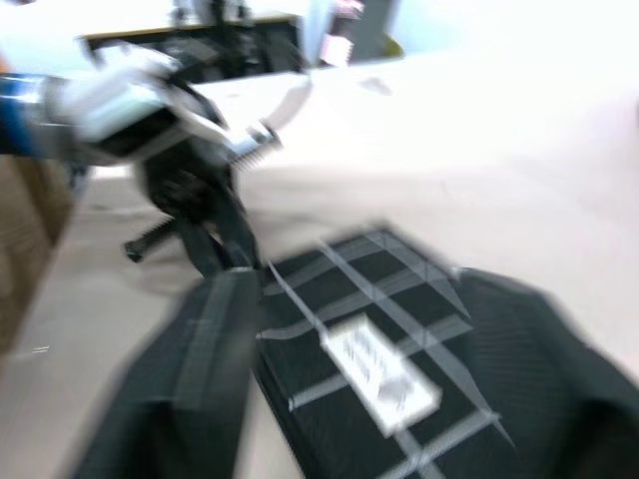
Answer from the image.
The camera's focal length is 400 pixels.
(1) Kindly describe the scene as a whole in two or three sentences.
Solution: A pale surface fills most of the view, with a dark item marked by light crossing lines and a white patch lying in the foreground between blurred black fingers. A black and silver mechanical device extends in from the left. The background is blurred and brightly lit, with further dark equipment at the top.
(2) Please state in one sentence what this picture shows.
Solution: The picture shows two dark gripper fingers on either side of a flat black item with pale grid lines, with part of a robotic device visible at the left.
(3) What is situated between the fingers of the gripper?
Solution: A black item with pale grid lines
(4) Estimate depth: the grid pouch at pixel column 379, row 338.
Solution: 19.2cm
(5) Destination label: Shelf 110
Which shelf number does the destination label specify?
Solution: The label specifies shelf 110.
